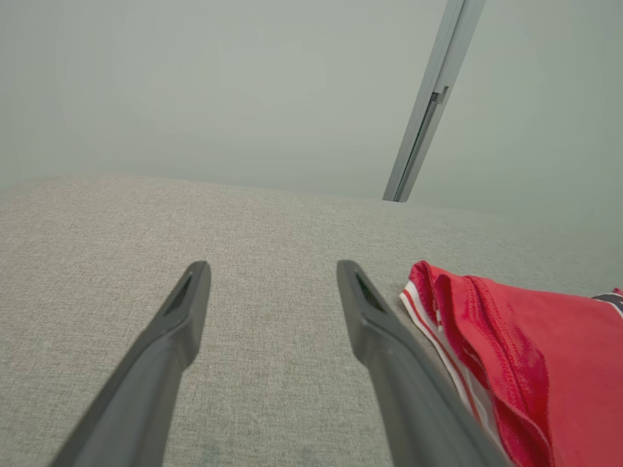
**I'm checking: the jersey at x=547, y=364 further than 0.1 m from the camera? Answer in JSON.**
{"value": true}

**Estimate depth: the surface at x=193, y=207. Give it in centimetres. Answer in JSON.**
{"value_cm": 35.7}

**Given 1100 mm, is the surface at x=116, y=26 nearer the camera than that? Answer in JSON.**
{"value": true}

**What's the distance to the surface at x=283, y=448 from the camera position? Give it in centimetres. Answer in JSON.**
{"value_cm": 15.8}

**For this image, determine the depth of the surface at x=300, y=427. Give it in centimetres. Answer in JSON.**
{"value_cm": 16.7}

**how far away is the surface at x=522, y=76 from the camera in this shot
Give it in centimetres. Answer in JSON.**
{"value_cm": 69.0}

